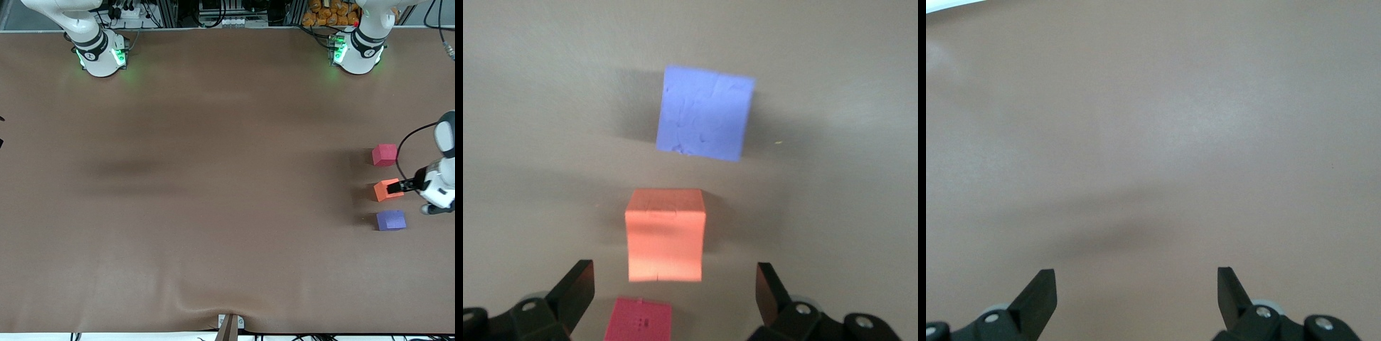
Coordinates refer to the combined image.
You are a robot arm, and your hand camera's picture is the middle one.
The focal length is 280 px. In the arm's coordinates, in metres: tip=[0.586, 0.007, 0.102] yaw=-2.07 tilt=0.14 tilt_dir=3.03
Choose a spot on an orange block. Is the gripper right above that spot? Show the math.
Orange block: pixel (665, 234)
Where the gripper would land: (675, 237)
Gap right in the image ≈ -0.009 m
Gap up in the image ≈ 0.003 m
Image right, in the arm's axes = (cos(yaw), sin(yaw)) = (cos(-2.07), sin(-2.07)) = (-0.479, -0.878)
Image up, in the arm's axes = (-sin(yaw), cos(yaw)) = (0.878, -0.479)
Move = gap right · image right + gap up · image up = -0.009 · (-0.479, -0.878) + 0.003 · (0.878, -0.479) = (0.007, 0.006) m
New position = tip + move = (0.586, 0.007) + (0.007, 0.006) = (0.593, 0.013) m
Distance to move = √(0.007² + 0.006²) = 0.009 m
Lined up (within 0.02 m)? 0.009 < 0.02, so yes
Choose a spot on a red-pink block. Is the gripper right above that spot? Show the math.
Red-pink block: pixel (640, 321)
Where the gripper would land: (675, 237)
Gap right in the image ≈ -0.039 m
Gap up in the image ≈ -0.103 m
Image right, in the arm's axes = (cos(yaw), sin(yaw)) = (cos(-2.07), sin(-2.07)) = (-0.479, -0.878)
Image up, in the arm's axes = (-sin(yaw), cos(yaw)) = (0.878, -0.479)
Move = gap right · image right + gap up · image up = -0.039 · (-0.479, -0.878) + (-0.103) · (0.878, -0.479) = (-0.072, 0.084) m
New position = tip + move = (0.586, 0.007) + (-0.072, 0.084) = (0.514, 0.091) m
Distance to move = √((-0.072)² + 0.084²) = 0.111 m
Lined up (within 0.02 m)? 0.111 ≥ 0.02, so no
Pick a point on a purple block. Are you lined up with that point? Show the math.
Purple block: pixel (706, 112)
Where the gripper would land: (675, 237)
Gap right in the image ≈ 0.024 m
Gap up in the image ≈ 0.096 m
Image right, in the arm's axes = (cos(yaw), sin(yaw)) = (cos(-2.07), sin(-2.07)) = (-0.479, -0.878)
Image up, in the arm's axes = (-sin(yaw), cos(yaw)) = (0.878, -0.479)
Move = gap right · image right + gap up · image up = 0.024 · (-0.479, -0.878) + 0.096 · (0.878, -0.479) = (0.073, -0.067) m
New position = tip + move = (0.586, 0.007) + (0.073, -0.067) = (0.659, -0.060) m
Distance to move = √(0.073² + (-0.067)²) = 0.099 m
Lined up (within 0.02 m)? 0.099 ≥ 0.02, so no
